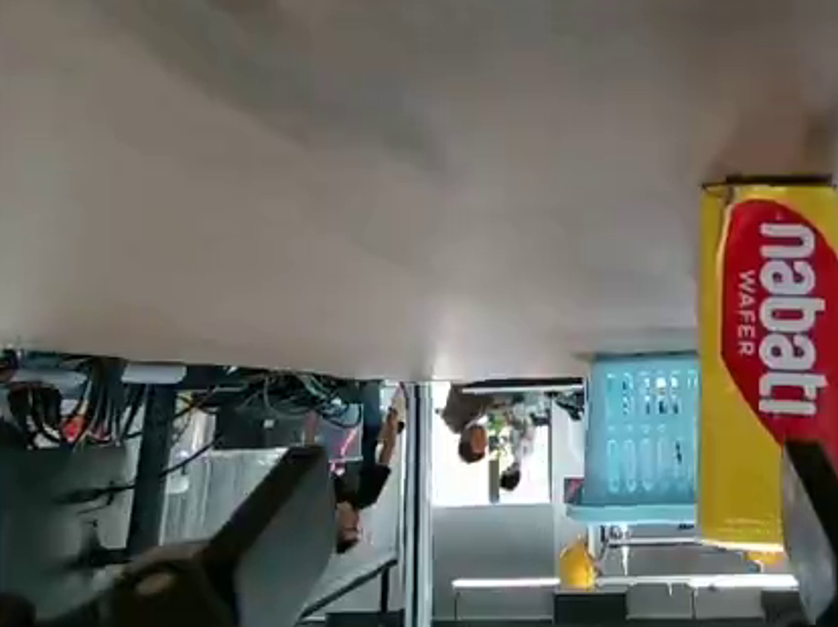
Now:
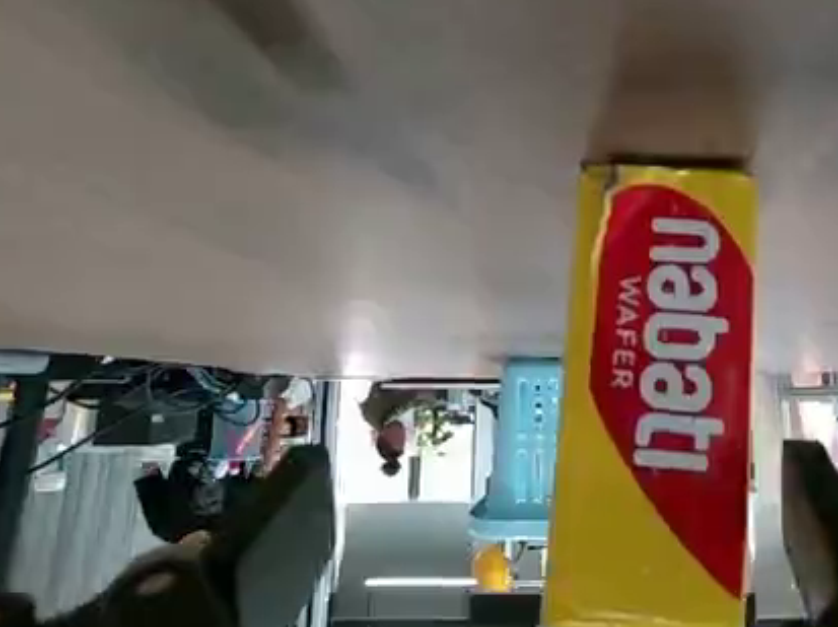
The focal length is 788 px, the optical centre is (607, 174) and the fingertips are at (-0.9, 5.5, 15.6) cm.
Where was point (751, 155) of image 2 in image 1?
[834, 171]
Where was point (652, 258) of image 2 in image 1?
[763, 255]
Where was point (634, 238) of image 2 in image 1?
[748, 240]
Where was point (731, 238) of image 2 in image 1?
[823, 237]
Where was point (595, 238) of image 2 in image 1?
[717, 242]
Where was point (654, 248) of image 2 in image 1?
[764, 247]
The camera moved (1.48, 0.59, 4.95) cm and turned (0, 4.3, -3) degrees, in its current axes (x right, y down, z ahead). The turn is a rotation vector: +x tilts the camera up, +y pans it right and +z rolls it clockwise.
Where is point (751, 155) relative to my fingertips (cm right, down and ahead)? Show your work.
Match in image 1: (834, 171)
Lens distortion: small
Corrected for the turn = (834, 171) rotated by (0, -4.3, 3) degrees = (771, 181)
Parallax in y = 181 - 155 = 26 px
Pixels from centre = 181 - 174 = 7 px
Depth = (focal length · move down - pixels from centre · move ahead) / parallax = (788 · 0.59 - 7 · 4.95) / 26 = (464.92 - 34.65) / 26 = 430.27 / 26 = 16.5 cm
Right of the camera = (x - centre x) · depth / focal length = (751 - 607) · 16.5 / 788 = 3.0 cm
Down from the camera = (y - centre y) · depth / focal length = (155 - 174) · 16.5 / 788 = -0.4 cm
Offset = (right, down, depth) - fingertips = (3.0, -0.4, 16.5) - (-0.9, 5.5, 15.6) = (3.9, -5.9, 0.9) cm
Is that point where the fingertips would close? no
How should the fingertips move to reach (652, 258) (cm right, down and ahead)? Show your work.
Match in image 1: (763, 255)
Lens distortion: small
Corrected for the turn = (763, 255) rotated by (0, -4.3, 3) degrees = (698, 260)
Parallax in x = 698 - 652 = 46 px
Pixels from centre = 698 - 607 = 91 px
Depth = (focal length · move right - pixels from centre · move ahead) / parallax = (788 · 1.48 - 91 · 4.95) / 46 = (1166.24 - 450.45) / 46 = 715.79 / 46 = 15.6 cm
Right of the camera = (x - centre x) · depth / focal length = (652 - 607) · 15.6 / 788 = 0.9 cm
Down from the camera = (y - centre y) · depth / focal length = (258 - 174) · 15.6 / 788 = 1.7 cm
Offset = (right, down, depth) - fingertips = (0.9, 1.7, 15.6) - (-0.9, 5.5, 15.6) = (1.8, -3.8, 0.0) cm
Is that point where the fingertips would close? no
